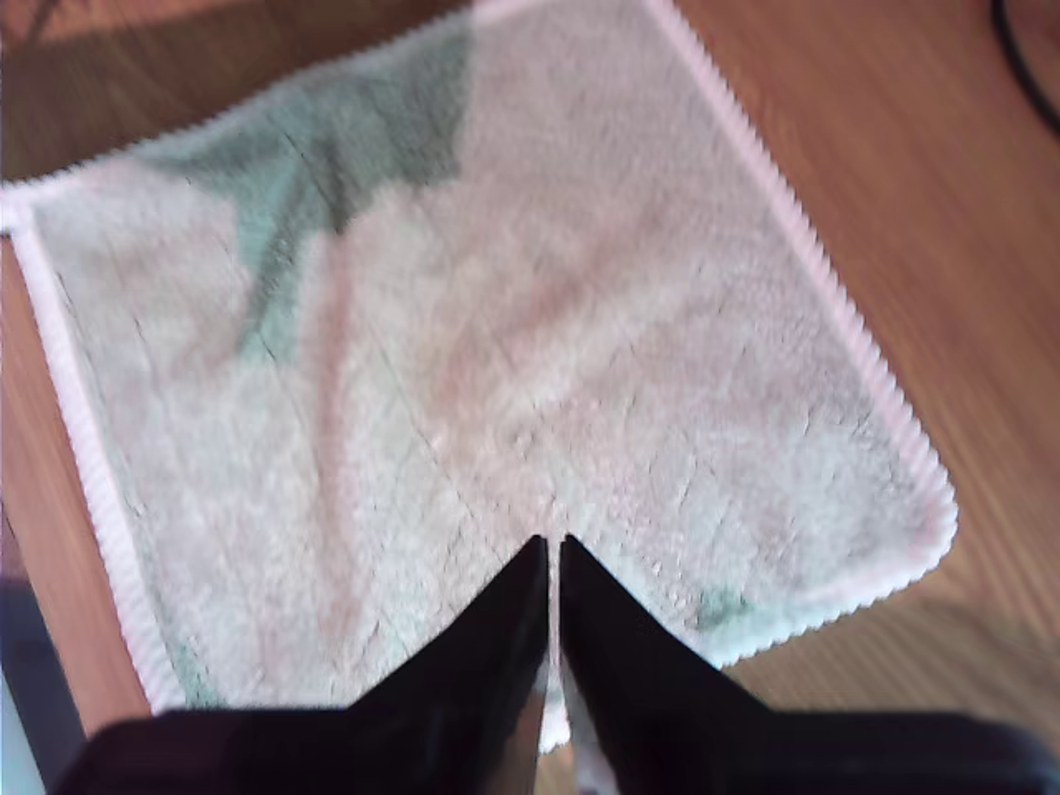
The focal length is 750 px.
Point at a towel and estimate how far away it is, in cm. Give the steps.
Position in the image: (491, 285)
Edge pixels: (94, 529), (821, 249)
Size in the image = √((821 − 94)² + (529 − 249)²) = 779 px
Physical size ≈ 28.5 cm
Distance from the camera = focal length × physical size / size in the image = 750 × 28.5 / 779 = 27.4 cm
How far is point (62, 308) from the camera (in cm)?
29.4
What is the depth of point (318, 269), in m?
0.29
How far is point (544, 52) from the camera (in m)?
0.31
